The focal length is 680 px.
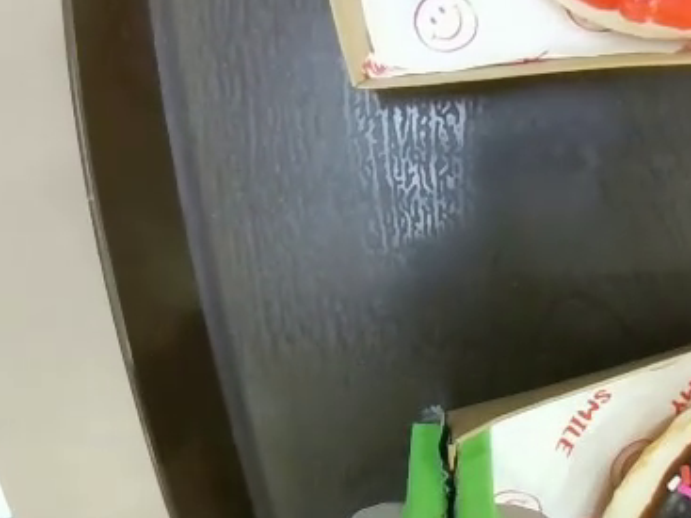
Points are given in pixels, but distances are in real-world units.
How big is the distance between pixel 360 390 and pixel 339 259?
0.131ft

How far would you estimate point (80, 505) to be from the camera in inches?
18.59

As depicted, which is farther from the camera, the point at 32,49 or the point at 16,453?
the point at 16,453

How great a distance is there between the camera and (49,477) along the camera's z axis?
18.54 inches

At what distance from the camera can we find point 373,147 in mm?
191

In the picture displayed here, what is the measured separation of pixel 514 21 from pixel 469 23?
0.012 meters

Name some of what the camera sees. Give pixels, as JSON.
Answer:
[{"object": "tray", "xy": [285, 230]}]

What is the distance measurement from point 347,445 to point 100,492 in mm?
343

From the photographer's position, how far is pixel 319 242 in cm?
19.6

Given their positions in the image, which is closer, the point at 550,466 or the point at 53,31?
the point at 550,466

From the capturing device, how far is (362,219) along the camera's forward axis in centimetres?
19.4

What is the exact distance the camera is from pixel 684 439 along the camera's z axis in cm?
14.9

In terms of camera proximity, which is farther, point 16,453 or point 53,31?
point 16,453

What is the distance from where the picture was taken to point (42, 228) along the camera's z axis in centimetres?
44.2

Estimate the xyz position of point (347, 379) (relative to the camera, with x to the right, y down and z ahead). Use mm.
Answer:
(0, 36, 201)

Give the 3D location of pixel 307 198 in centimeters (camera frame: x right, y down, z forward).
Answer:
(-1.1, -1.7, 19.4)

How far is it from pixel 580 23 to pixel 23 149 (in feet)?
1.293

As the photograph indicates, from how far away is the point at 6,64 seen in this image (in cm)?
42.8
